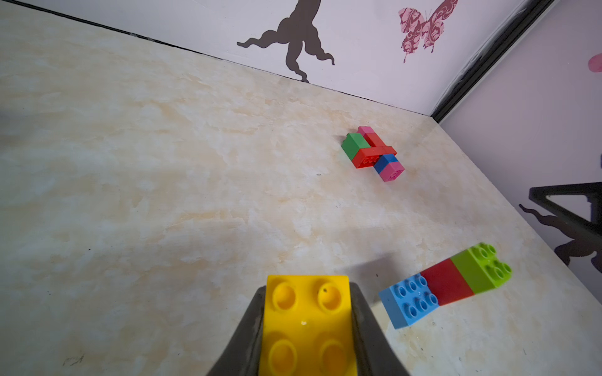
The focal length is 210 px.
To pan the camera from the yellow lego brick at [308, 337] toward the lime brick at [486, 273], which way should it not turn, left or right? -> left
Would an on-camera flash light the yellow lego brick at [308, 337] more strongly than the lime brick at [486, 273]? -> yes
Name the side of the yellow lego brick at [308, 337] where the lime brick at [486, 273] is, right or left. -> right
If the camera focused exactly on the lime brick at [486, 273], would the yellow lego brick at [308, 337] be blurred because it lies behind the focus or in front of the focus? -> in front of the focus
